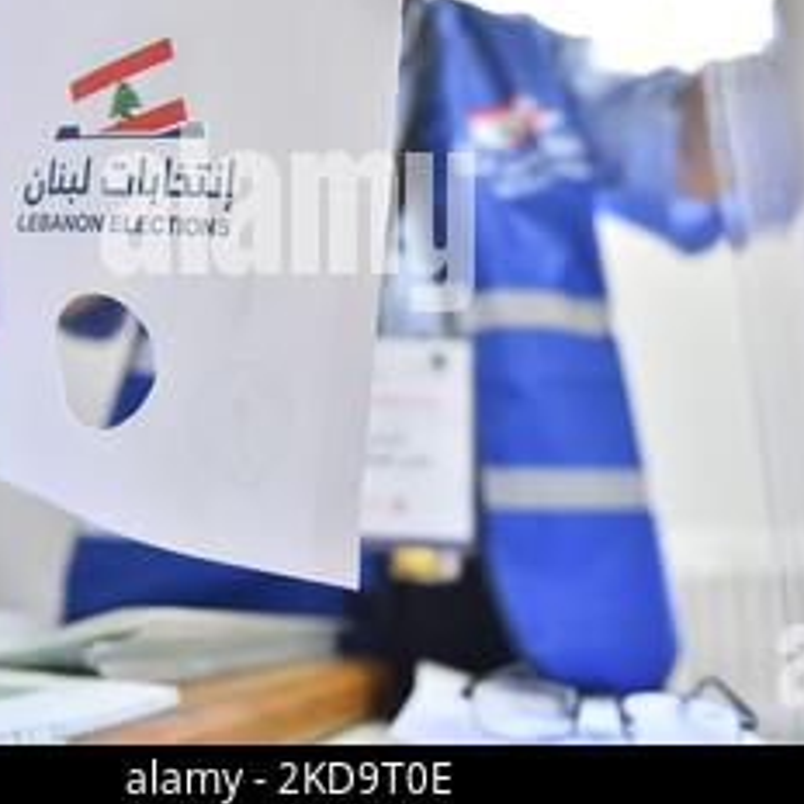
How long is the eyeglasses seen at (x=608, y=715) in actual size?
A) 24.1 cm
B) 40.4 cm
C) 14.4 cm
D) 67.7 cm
C
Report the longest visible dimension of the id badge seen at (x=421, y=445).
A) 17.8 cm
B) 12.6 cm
B
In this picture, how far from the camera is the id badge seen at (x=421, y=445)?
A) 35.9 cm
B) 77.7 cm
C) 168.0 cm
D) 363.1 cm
B
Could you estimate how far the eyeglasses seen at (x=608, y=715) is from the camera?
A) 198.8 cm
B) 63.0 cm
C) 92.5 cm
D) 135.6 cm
B
